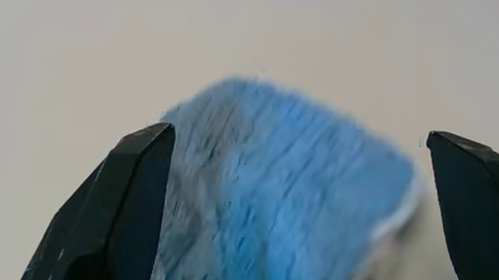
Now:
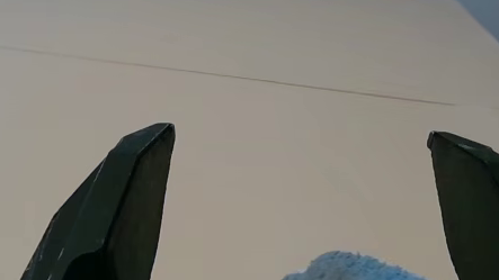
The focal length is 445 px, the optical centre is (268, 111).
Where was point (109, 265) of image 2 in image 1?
on the gripper
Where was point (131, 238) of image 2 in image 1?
on the gripper
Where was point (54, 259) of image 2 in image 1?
on the gripper
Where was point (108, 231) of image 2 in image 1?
on the gripper
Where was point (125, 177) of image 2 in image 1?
on the gripper
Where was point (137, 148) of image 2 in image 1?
on the gripper
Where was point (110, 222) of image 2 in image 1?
on the gripper
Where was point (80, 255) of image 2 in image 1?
on the gripper
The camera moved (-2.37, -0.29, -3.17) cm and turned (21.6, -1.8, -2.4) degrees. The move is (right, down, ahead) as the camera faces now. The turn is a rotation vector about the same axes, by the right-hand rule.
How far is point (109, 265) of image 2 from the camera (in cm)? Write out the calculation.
In image 1: it moves with the camera, so can't triangulate
Depth by eye ≈ 7.7 cm
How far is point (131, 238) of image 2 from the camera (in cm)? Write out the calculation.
In image 1: it moves with the camera, so can't triangulate
Depth by eye ≈ 8.8 cm
